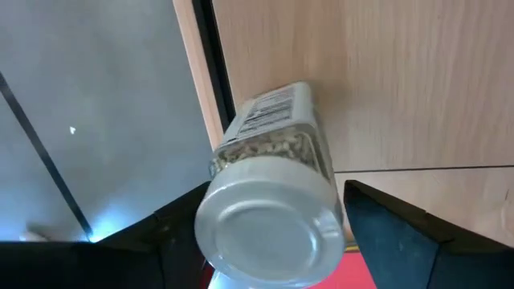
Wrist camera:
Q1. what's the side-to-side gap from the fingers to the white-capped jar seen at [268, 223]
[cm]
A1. 0.7cm to the left

